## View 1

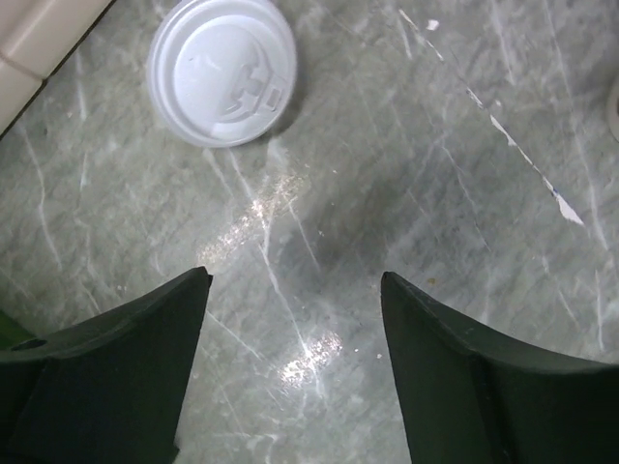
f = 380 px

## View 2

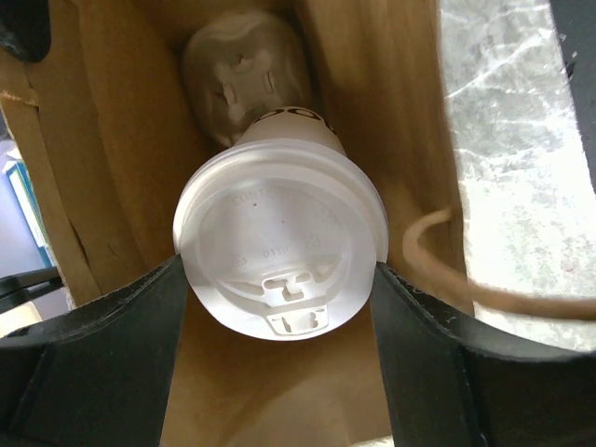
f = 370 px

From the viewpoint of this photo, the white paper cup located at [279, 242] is fourteen centimetres away.
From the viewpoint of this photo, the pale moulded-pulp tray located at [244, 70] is twenty-eight centimetres away.
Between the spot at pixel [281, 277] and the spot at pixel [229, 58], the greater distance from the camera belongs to the spot at pixel [229, 58].
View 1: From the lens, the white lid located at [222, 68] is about twenty-four centimetres away.
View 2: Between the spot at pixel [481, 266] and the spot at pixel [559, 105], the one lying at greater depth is the spot at pixel [481, 266].
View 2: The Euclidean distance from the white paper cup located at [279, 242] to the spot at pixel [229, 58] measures twenty centimetres.
